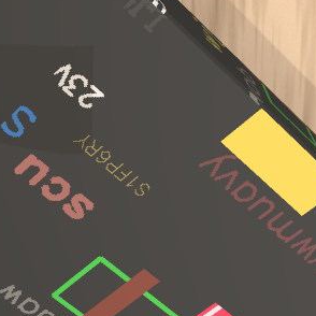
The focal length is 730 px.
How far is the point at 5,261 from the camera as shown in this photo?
8.10 inches

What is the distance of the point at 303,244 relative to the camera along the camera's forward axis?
0.21 m

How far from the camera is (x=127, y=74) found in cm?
17.8

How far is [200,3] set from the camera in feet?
0.64

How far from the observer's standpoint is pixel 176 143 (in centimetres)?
19.0

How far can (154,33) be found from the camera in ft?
0.57

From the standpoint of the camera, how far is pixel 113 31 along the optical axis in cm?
17.2

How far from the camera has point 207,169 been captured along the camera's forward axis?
0.19 metres
